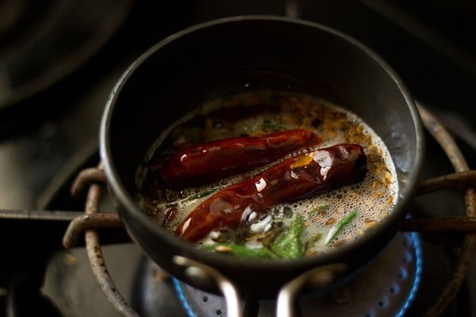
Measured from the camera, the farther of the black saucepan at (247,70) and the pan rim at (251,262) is the black saucepan.
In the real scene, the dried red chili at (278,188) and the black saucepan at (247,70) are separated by 7 cm, point to point.
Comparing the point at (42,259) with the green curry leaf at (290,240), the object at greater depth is the point at (42,259).
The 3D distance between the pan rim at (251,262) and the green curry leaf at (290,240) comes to 4 cm.
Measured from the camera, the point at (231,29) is 39 cm away.
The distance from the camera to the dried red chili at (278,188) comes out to 37 cm.
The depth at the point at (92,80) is 50 cm.
